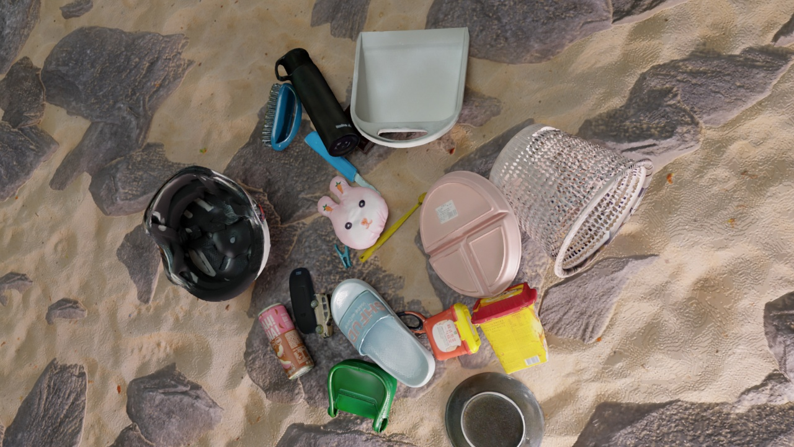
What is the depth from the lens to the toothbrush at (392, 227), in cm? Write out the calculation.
Edge pixels: (359, 260), (426, 194)
True span across the line of sight: about 18.3 cm
Apparent span = sqrt((426 - 359)^2 + (260 - 194)^2) = 94 px
Focal length: about 570 px
Depth = focal length * true span / apparent span = 570 * 18.3 / 94 = 111.0 cm
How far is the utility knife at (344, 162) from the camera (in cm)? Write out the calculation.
Edge pixels: (310, 132), (376, 191)
True span across the line of sight: about 18.0 cm
Apparent span = sqrt((376 - 310)^2 + (191 - 132)^2) = 89 px
Depth = focal length * true span / apparent span = 570 * 18.0 / 89 = 115.3 cm
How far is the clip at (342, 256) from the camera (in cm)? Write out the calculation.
Edge pixels: (336, 243), (349, 267)
True span across the line of sight: about 5.5 cm
Apparent span = sqrt((349 - 336)^2 + (267 - 243)^2) = 27 px
Depth = focal length * true span / apparent span = 570 * 5.5 / 27 = 116.1 cm
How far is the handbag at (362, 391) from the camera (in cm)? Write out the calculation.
Edge pixels: (327, 378), (393, 398)
True span across the line of sight: about 13.0 cm
Apparent span = sqrt((393 - 327)^2 + (398 - 378)^2) = 69 px
Depth = focal length * true span / apparent span = 570 * 13.0 / 69 = 107.4 cm
